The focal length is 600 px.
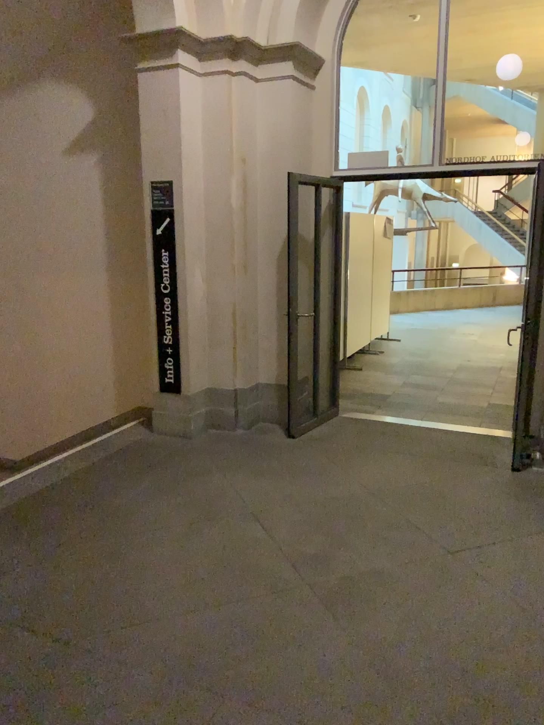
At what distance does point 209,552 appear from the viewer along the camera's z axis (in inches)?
127

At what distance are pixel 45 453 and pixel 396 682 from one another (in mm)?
3305

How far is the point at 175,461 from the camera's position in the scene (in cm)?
451

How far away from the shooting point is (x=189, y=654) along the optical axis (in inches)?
96.0

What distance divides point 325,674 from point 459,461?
96.8 inches

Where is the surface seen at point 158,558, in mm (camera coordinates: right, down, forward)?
(-600, 1035, 3164)

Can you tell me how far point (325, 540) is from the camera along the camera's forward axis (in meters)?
3.35

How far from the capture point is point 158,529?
11.4ft

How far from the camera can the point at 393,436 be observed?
16.4 ft

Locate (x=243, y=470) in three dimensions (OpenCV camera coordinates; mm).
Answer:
(-212, 789, 4340)

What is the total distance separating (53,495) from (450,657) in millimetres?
2627

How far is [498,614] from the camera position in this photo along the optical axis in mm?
2695

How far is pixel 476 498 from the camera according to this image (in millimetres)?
3850

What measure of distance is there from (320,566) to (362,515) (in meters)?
0.64

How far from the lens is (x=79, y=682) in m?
2.30

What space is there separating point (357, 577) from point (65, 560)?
150cm

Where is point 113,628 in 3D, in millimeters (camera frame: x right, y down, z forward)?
(-687, 1155, 2598)
